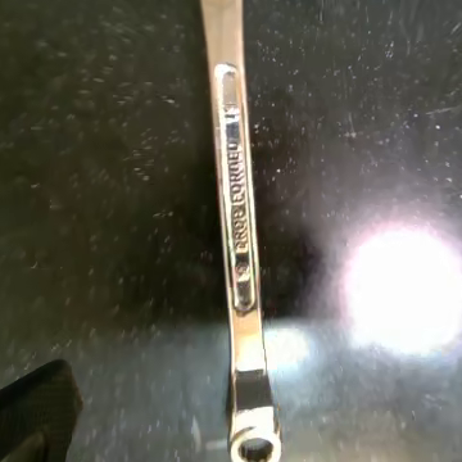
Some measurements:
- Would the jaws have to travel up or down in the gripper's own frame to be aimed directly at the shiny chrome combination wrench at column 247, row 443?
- Down
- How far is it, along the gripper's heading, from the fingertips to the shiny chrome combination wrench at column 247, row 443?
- 3.5 cm
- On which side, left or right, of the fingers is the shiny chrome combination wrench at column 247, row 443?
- Left
